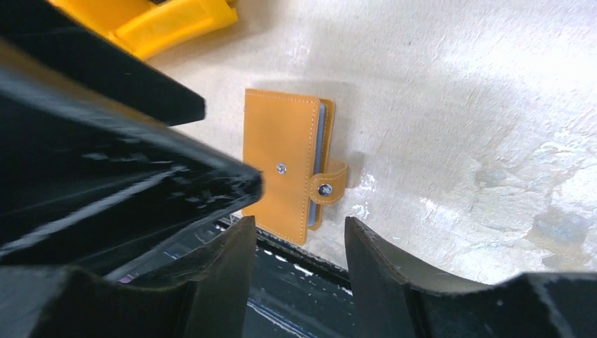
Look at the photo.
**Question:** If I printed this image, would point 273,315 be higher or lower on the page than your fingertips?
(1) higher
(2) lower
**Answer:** (2)

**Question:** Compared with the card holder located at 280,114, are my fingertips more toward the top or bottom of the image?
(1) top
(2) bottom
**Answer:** (2)

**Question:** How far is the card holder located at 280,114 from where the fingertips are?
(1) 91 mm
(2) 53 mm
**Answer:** (1)

